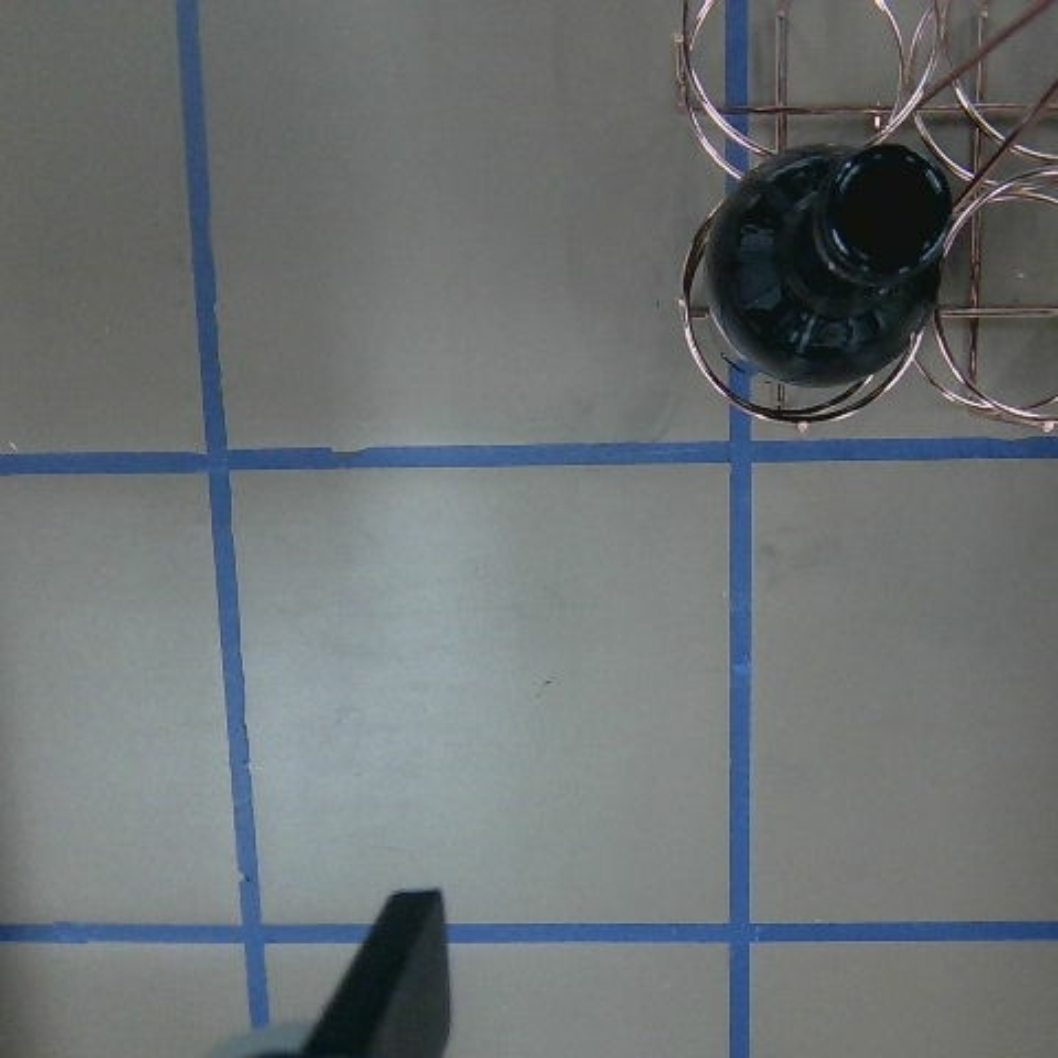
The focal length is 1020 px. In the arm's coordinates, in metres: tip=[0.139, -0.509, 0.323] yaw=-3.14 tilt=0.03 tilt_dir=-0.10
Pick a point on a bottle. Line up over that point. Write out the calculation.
Bottle: pixel (825, 247)
Spot straight below the gripper: (723, 591)
Error right in the image ≈ 0.019 m
Error up in the image ≈ 0.112 m
Image right, in the arm's axes = (cos(yaw), sin(yaw)) = (cos(-3.14), sin(-3.14)) = (-1.000, -0.002)
Image up, in the arm's axes = (-sin(yaw), cos(yaw)) = (0.002, -1.000)
Move = error right · image right + error up · image up = 0.019 · (-1.000, -0.002) + 0.112 · (0.002, -1.000) = (-0.019, -0.112) m
Goal = tip + move = (0.139, -0.509) + (-0.019, -0.112) = (0.120, -0.621) m
Distance to move = √((-0.019)² + (-0.112)²) = 0.114 m
Lined up to begin with (within 0.02 m)? 0.114 ≥ 0.02, so no
